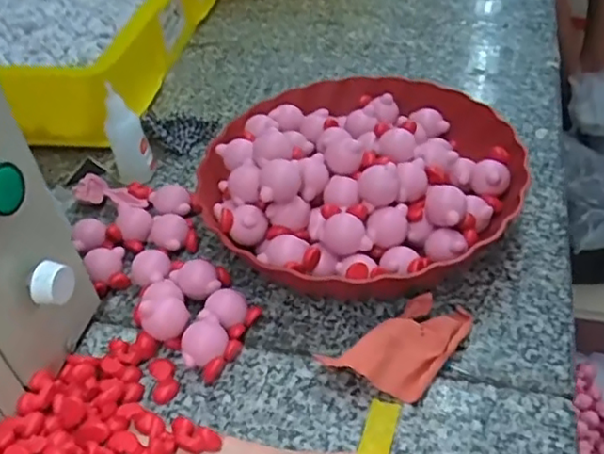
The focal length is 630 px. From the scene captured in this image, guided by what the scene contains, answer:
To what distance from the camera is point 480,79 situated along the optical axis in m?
0.671

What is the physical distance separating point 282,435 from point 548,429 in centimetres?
15.1

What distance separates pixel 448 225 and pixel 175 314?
0.644 ft

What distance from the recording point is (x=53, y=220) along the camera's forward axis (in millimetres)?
397

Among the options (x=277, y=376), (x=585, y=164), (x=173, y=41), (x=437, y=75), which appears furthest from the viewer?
(x=585, y=164)

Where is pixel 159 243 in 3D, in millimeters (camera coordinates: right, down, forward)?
(-112, 13, 499)

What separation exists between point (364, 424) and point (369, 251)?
0.416 ft

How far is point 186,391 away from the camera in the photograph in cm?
40.1

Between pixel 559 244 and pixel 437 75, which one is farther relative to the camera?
pixel 437 75

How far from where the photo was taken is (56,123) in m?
0.622

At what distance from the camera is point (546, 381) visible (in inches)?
15.26

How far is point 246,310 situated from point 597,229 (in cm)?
111.4

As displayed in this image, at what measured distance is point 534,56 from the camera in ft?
2.273

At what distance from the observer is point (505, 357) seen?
405 mm

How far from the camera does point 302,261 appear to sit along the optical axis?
438mm

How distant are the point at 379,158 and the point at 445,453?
0.694 feet

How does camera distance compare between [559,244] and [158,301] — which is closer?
[158,301]

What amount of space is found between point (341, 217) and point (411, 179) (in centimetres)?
6.8

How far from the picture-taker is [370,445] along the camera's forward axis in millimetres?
360

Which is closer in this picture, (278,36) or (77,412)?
(77,412)

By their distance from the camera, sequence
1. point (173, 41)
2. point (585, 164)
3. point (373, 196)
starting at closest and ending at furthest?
point (373, 196), point (173, 41), point (585, 164)

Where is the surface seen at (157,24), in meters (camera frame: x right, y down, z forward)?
(-0.164, -0.230, 0.719)

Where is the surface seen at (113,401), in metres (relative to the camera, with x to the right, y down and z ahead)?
(-0.113, 0.105, 0.381)
